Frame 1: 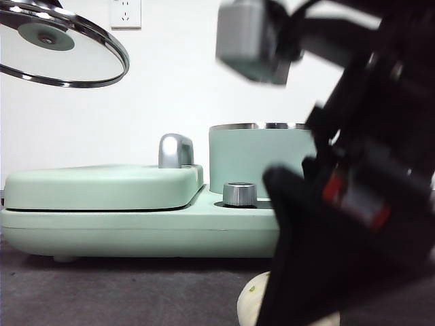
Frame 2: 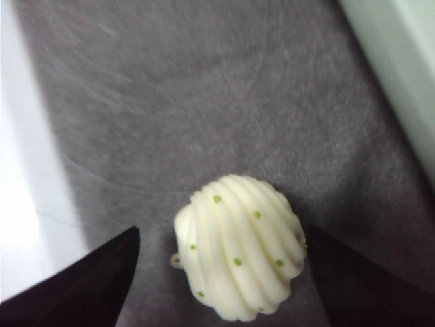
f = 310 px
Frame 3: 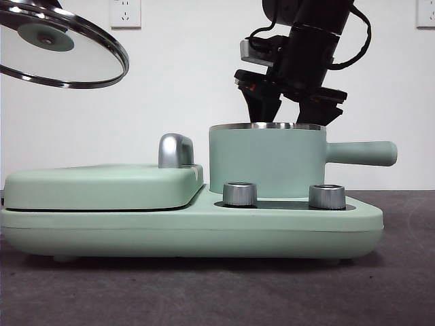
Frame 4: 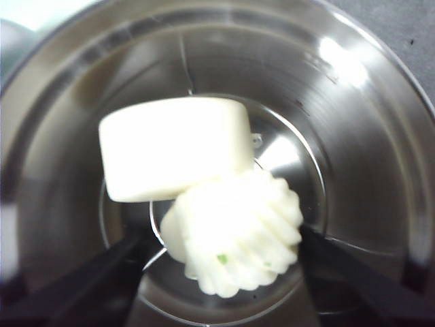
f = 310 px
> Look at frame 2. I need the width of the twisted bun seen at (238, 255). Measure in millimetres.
49 mm
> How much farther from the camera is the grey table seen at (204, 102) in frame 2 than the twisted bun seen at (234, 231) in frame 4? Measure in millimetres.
59 mm
